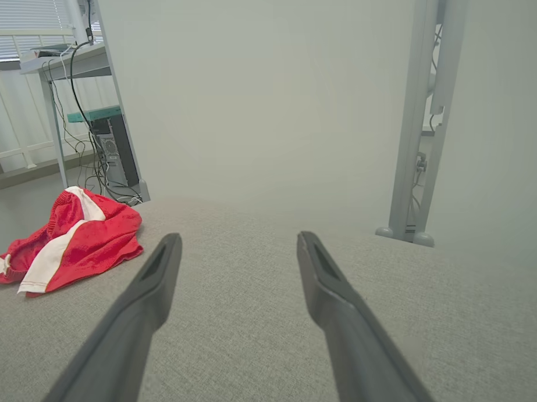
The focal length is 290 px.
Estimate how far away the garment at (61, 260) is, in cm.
41.4
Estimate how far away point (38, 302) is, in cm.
32.7
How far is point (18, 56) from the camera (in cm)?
211.7
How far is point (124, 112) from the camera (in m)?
1.094
